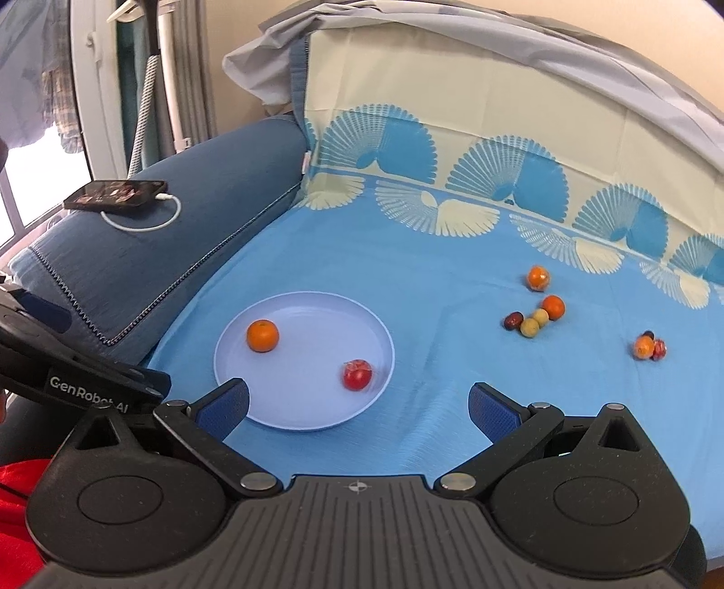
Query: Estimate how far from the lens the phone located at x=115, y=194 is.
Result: 0.34 m
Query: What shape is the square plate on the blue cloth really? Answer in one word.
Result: Round
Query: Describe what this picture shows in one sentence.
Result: A gripper with open jaws faces a blue cloth-covered surface with a round pale plate and several small fruit-like items scattered on it, beside a padded blue armrest.
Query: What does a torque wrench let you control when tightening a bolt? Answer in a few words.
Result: How tightly it is turned
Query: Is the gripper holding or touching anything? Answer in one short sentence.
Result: The gripper's jaws are open and not holding anything.
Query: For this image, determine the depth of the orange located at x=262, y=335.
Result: 0.37 m
